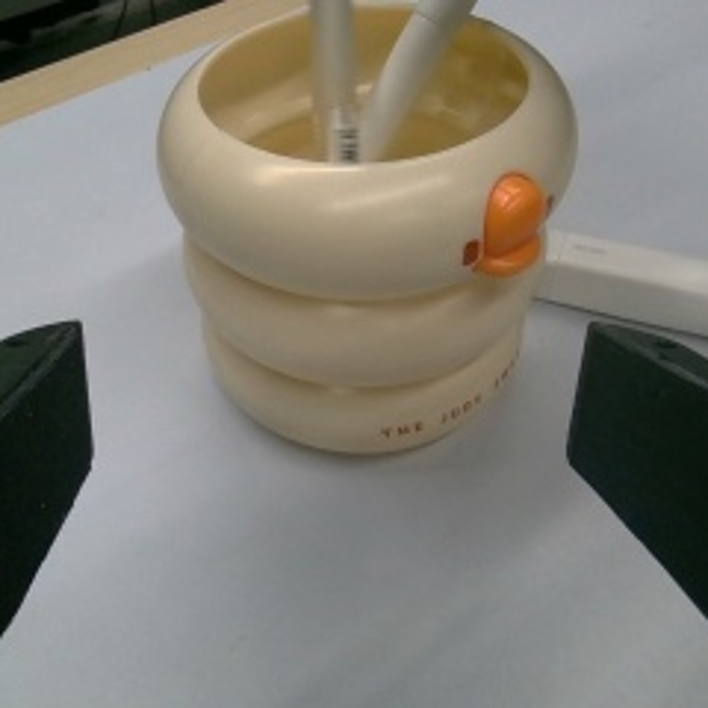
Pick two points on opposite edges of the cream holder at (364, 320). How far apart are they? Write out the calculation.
Actual size ~ 7.8 cm
Opposite edges: (188, 230), (542, 236)
Size in pixels = sqrt((542 - 188)**2 + (236 - 230)**2) = 354 px
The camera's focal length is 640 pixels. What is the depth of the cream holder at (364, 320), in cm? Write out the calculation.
Depth = focal length * actual size / size in pixels = 640 * 7.8 / 354 = 14.1 cm
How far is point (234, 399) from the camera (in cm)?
19.7
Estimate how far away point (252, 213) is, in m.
0.134
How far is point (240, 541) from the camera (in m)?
0.182
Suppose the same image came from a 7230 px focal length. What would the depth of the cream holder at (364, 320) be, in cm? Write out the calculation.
Depth = focal length * actual size / size in pixels = 7230 * 7.8 / 354 = 159.3 cm
